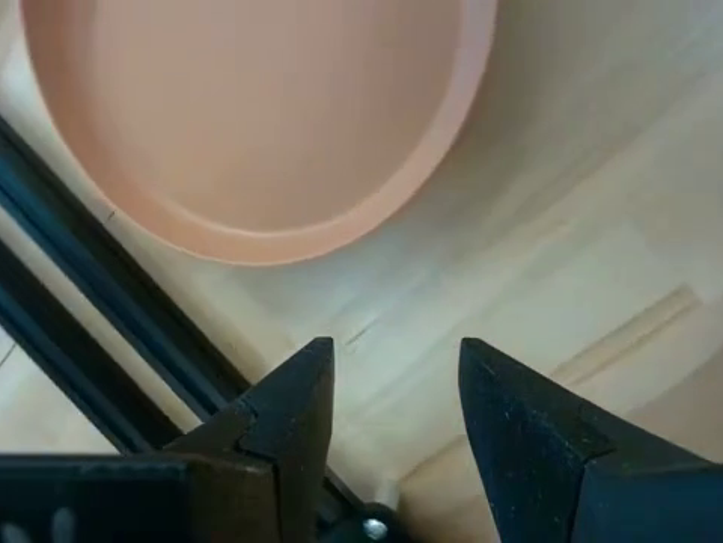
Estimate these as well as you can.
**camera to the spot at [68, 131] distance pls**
8.4 inches.

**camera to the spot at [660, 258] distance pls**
7.1 inches.

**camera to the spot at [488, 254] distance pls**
7.7 inches.

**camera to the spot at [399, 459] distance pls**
9.1 inches.

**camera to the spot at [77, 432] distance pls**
10.9 inches.

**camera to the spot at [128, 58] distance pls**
8.3 inches.

